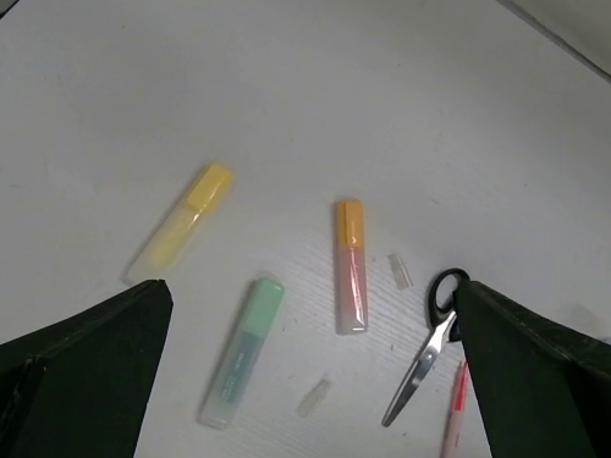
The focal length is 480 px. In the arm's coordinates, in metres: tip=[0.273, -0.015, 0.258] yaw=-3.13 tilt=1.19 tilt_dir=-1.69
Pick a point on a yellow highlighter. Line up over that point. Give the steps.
Yellow highlighter: at (198, 200)
Spot straight below the gripper: (230, 340)
Error right in the picture ≈ -0.031 m
Error up in the picture ≈ 0.109 m
Picture right, in the arm's axes = (cos(yaw), sin(yaw)) = (cos(-3.13), sin(-3.13)) = (-1.000, -0.012)
Picture up, in the arm's axes = (-sin(yaw), cos(yaw)) = (0.012, -1.000)
Move = error right × picture right + error up × picture up = -0.031 × (-1.000, -0.012) + 0.109 × (0.012, -1.000) = (0.032, -0.109) m
Target = tip + move = (0.273, -0.015) + (0.032, -0.109) = (0.305, -0.124) m
Distance to move = √(0.032² + (-0.109)²) = 0.114 m
Lined up to begin with (within 0.02 m)? 0.114 ≥ 0.02, so no
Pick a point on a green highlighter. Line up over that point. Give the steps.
Green highlighter: at (267, 294)
Spot straight below the gripper: (230, 340)
Error right in the picture ≈ 0.027 m
Error up in the picture ≈ 0.036 m
Picture right, in the arm's axes = (cos(yaw), sin(yaw)) = (cos(-3.13), sin(-3.13)) = (-1.000, -0.012)
Picture up, in the arm's axes = (-sin(yaw), cos(yaw)) = (0.012, -1.000)
Move = error right × picture right + error up × picture up = 0.027 × (-1.000, -0.012) + 0.036 × (0.012, -1.000) = (-0.027, -0.036) m
Target = tip + move = (0.273, -0.015) + (-0.027, -0.036) = (0.246, -0.051) m
Distance to move = √((-0.027)² + (-0.036)²) = 0.045 m
Lined up to begin with (within 0.02 m)? 0.045 ≥ 0.02, so no
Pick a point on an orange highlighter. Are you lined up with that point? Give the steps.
Orange highlighter: at (350, 230)
Spot straight below the gripper: (230, 340)
Error right in the picture ≈ 0.097 m
Error up in the picture ≈ 0.095 m
Picture right, in the arm's axes = (cos(yaw), sin(yaw)) = (cos(-3.13), sin(-3.13)) = (-1.000, -0.012)
Picture up, in the arm's axes = (-sin(yaw), cos(yaw)) = (0.012, -1.000)
Move = error right × picture right + error up × picture up = 0.097 × (-1.000, -0.012) + 0.095 × (0.012, -1.000) = (-0.096, -0.096) m
Target = tip + move = (0.273, -0.015) + (-0.096, -0.096) = (0.177, -0.111) m
Distance to move = √((-0.096)² + (-0.096)²) = 0.136 m
Lined up (within 0.02 m)? 0.136 ≥ 0.02, so no
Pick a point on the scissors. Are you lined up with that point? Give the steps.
Scissors: at (442, 315)
Spot straight below the gripper: (230, 340)
Error right in the picture ≈ 0.189 m
Error up in the picture ≈ 0.025 m
Picture right, in the arm's axes = (cos(yaw), sin(yaw)) = (cos(-3.13), sin(-3.13)) = (-1.000, -0.012)
Picture up, in the arm's axes = (-sin(yaw), cos(yaw)) = (0.012, -1.000)
Move = error right × picture right + error up × picture up = 0.189 × (-1.000, -0.012) + 0.025 × (0.012, -1.000) = (-0.189, -0.027) m
Target = tip + move = (0.273, -0.015) + (-0.189, -0.027) = (0.084, -0.042) m
Distance to move = √((-0.189)² + (-0.027)²) = 0.191 m
Lined up (within 0.02 m)? 0.191 ≥ 0.02, so no
